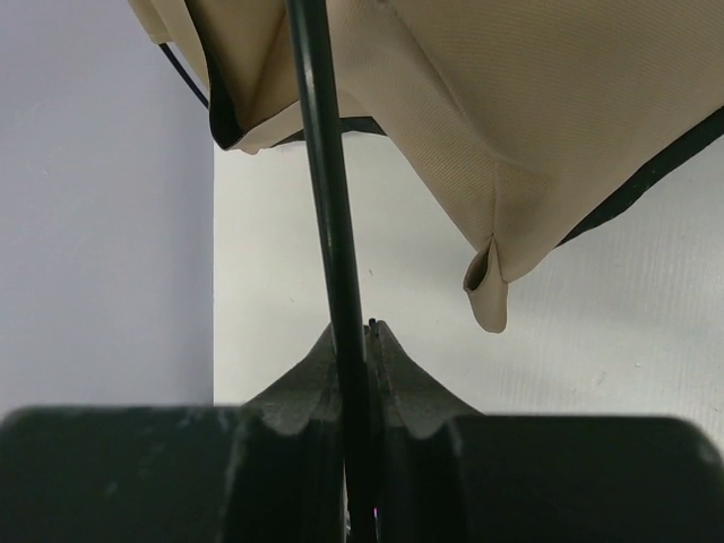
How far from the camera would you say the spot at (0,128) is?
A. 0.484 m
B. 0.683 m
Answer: A.
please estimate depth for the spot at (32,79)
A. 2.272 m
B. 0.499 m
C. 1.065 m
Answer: B.
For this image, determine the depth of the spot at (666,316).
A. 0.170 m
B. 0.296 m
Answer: B.
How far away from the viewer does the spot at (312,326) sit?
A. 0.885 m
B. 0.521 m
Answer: B.
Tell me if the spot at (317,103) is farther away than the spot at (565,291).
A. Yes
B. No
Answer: B.
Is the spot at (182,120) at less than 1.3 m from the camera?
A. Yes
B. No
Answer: A.
